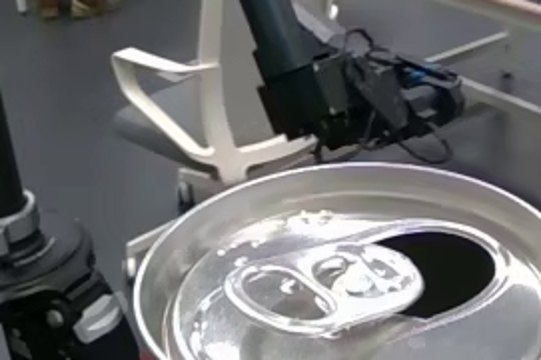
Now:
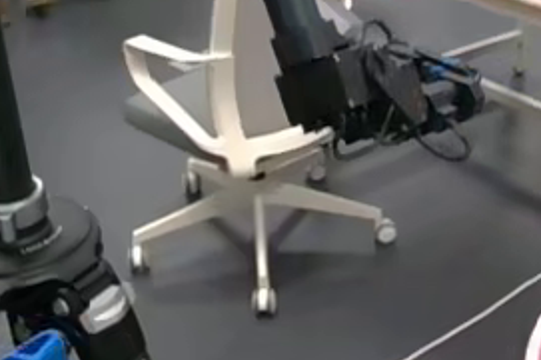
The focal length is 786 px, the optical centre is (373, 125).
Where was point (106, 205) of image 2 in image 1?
[99, 217]
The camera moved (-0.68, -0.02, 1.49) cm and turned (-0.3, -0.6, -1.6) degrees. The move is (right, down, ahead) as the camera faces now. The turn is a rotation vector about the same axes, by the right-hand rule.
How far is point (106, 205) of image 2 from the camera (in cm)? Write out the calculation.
Match in image 1: (99, 217)
Lens distortion: small
With the camera's turn undone = (99, 217) rotated by (0.3, 0.6, 1.6) degrees = (106, 205)
Disparity in x = 106 - 106 = 0 px, too small to triangulate
Depth ~ 242.7 cm
